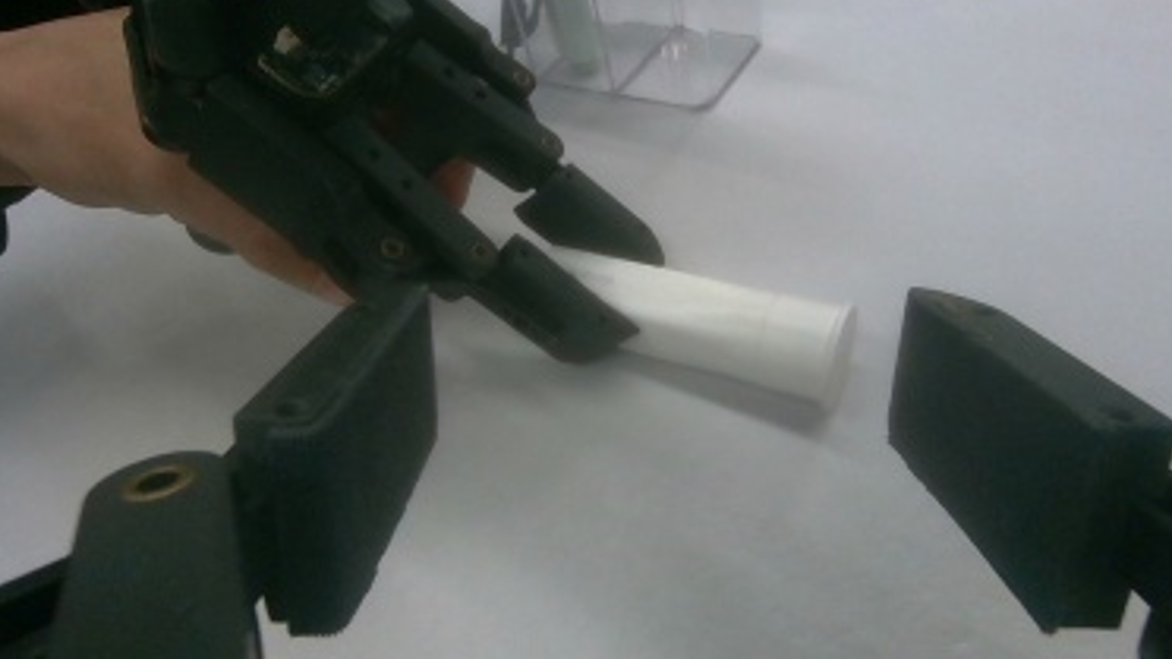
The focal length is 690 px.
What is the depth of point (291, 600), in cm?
6.7
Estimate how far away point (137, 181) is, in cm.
17.6
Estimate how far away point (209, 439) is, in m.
0.208
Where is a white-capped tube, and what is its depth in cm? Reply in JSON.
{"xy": [770, 338], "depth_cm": 16.3}
